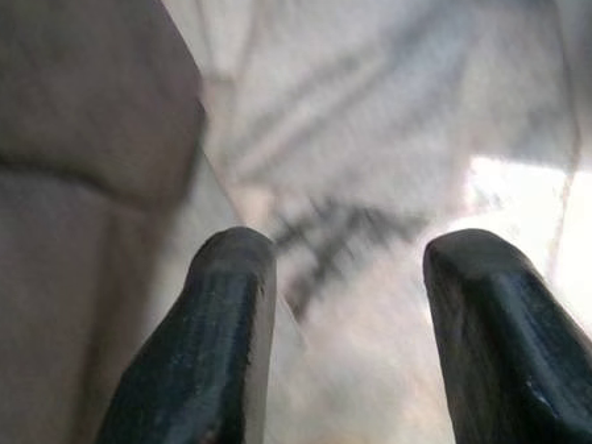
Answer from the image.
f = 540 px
depth of the spot at (586, 162) (inches) = 23.4
depth of the spot at (359, 264) (inches) = 25.1
depth of the spot at (228, 183) (inches) = 26.9
the spot at (508, 116) distance to camera (inches) = 24.2
the spot at (278, 37) distance from viewpoint (inches) = 27.1
